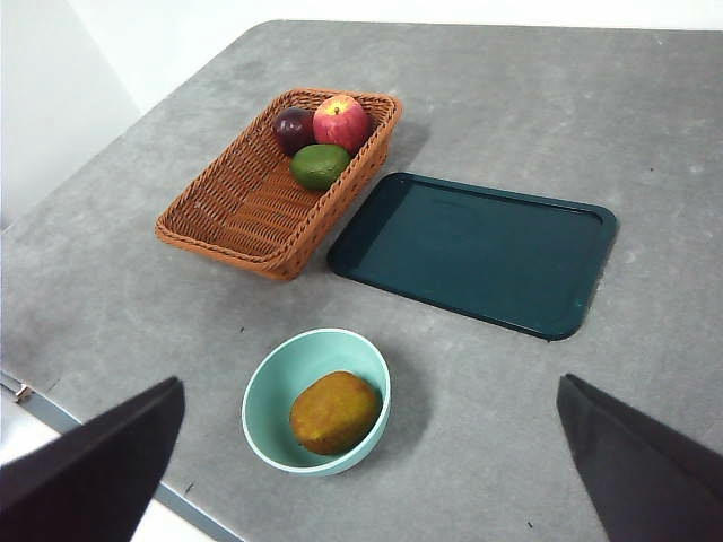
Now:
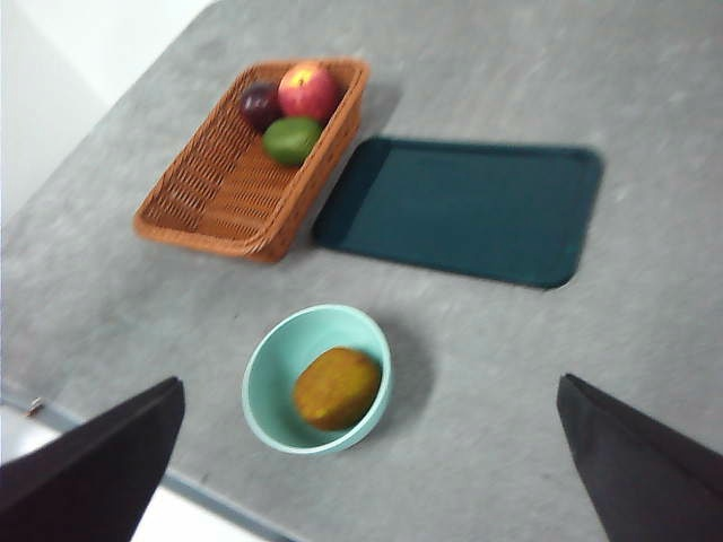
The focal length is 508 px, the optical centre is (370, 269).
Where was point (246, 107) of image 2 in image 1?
[280, 129]
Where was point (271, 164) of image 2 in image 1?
[296, 186]
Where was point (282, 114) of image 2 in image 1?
[314, 140]
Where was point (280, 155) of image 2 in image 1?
[307, 178]
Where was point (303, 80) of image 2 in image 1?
[338, 110]
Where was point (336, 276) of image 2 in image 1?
[345, 301]
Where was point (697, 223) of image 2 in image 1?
[705, 293]
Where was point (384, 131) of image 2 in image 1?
[409, 167]
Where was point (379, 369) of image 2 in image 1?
[378, 398]
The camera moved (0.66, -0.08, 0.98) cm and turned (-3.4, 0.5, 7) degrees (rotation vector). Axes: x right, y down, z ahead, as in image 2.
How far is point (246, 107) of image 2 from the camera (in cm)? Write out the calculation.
In image 1: (280, 129)
Lens distortion: small
Without the rotation = (280, 129) rotated by (3.4, -0.5, -7) degrees = (255, 108)
Parallax in x = 255 - 246 = 9 px, too small to triangulate
Depth: about 61.3 cm
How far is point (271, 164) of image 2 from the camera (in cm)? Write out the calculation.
In image 1: (296, 186)
Lens distortion: small
Without the rotation = (296, 186) rotated by (3.4, -0.5, -7) degrees = (279, 165)
Parallax in x = 279 - 271 = 8 px, too small to triangulate
Depth: about 62.6 cm
